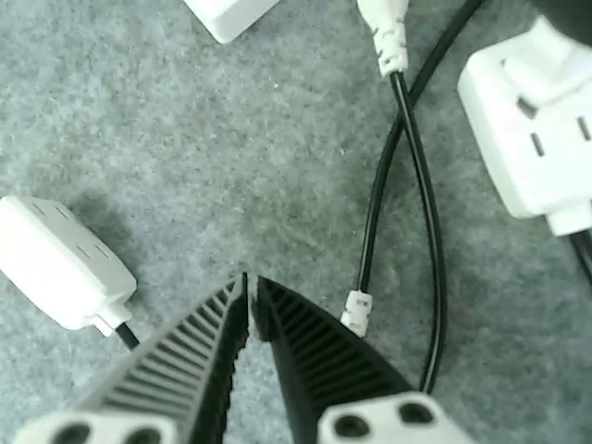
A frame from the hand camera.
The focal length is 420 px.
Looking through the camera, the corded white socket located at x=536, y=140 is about 0.11 metres away.
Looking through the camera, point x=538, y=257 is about 0.13 metres away.
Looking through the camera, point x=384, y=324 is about 0.14 metres away.
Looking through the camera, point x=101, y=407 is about 0.08 metres away.
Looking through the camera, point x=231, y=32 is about 0.14 metres away.
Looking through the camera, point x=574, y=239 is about 0.12 metres away.
